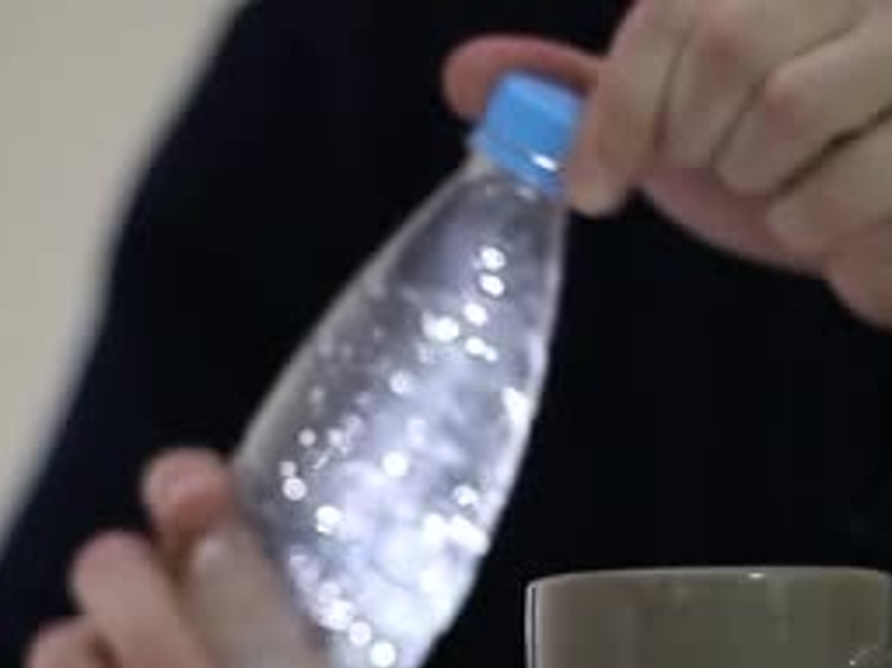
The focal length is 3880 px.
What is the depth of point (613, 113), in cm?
84.7
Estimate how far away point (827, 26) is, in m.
0.869
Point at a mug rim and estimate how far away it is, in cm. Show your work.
Pixel: (711, 575)
Endpoints: (529, 582), (890, 575)
Apparent size = √((890 - 529)² + (582 - 575)²) = 361 px
Physical size ≈ 7.2 cm
Depth = focal length · physical size / apparent size = 3880 · 7.2 / 361 = 77.4 cm
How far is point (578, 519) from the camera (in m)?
1.125
